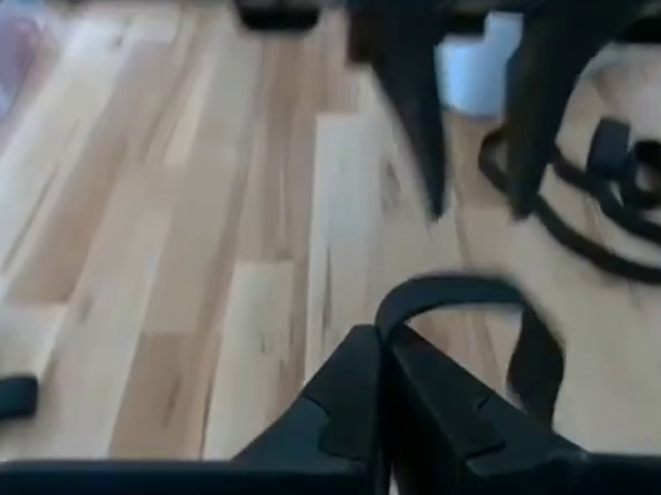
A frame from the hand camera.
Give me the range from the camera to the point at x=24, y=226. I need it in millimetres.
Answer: Somewhere near 340 millimetres.
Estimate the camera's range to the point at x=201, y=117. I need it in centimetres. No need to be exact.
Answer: The point at x=201, y=117 sits about 41 centimetres away.
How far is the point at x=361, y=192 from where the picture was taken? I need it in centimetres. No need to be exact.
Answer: Around 35 centimetres.
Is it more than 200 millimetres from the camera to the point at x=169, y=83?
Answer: Yep
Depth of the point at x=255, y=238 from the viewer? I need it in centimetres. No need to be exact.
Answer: Estimated at 33 centimetres.
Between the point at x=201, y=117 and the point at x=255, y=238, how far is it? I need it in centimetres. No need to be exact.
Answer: The distance is about 13 centimetres.
